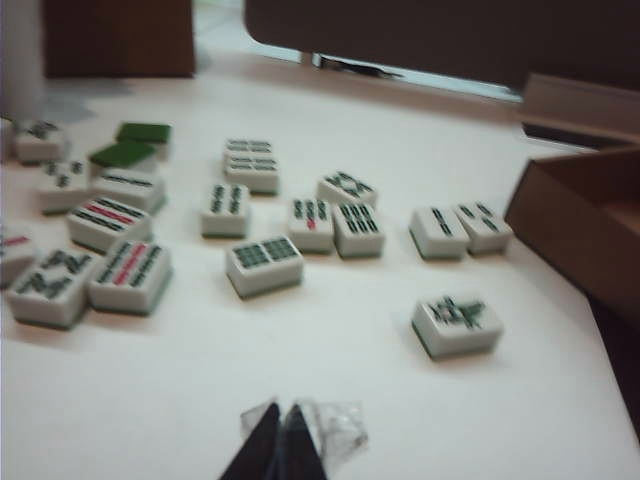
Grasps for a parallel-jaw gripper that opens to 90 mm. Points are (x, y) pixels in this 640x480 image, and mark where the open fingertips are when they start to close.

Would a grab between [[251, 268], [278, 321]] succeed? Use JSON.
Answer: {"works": false, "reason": "finger_hits_object"}

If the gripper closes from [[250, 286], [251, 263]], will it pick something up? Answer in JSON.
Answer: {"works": false, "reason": "too_narrow"}

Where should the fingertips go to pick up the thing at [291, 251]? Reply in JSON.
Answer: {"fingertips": [[199, 296], [326, 266]]}

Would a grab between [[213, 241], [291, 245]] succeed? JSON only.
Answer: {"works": false, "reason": "slips"}

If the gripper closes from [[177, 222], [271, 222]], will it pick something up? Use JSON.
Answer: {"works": true}

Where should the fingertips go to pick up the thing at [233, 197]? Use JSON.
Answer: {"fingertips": [[188, 216], [262, 218]]}

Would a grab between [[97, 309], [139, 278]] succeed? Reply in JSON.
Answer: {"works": false, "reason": "too_narrow"}

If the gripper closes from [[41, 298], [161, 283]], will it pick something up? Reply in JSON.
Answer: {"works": false, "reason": "too_narrow"}

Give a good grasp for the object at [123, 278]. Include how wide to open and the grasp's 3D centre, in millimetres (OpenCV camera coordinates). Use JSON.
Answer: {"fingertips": [[55, 344], [183, 259]], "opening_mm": 90, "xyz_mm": [-120, 33, 272]}

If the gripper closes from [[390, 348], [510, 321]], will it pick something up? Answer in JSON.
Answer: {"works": true}

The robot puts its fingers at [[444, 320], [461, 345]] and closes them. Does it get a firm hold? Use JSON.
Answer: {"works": false, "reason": "too_narrow"}

